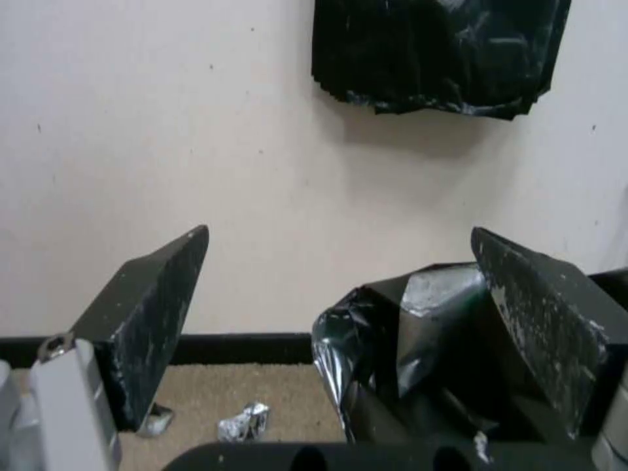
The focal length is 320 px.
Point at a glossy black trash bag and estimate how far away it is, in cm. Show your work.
Pixel: (478, 57)
Opposite edges: (312, 59), (555, 59)
Apparent size = 555 - 312 = 243 px
Physical size ≈ 33.0 cm
Distance = focal length × physical size / apparent size = 320 × 33.0 / 243 = 43.5 cm
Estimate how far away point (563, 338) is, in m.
0.082
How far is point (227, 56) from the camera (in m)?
0.467
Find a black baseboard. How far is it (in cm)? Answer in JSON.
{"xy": [216, 348], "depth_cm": 64.3}
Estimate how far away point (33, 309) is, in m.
0.601
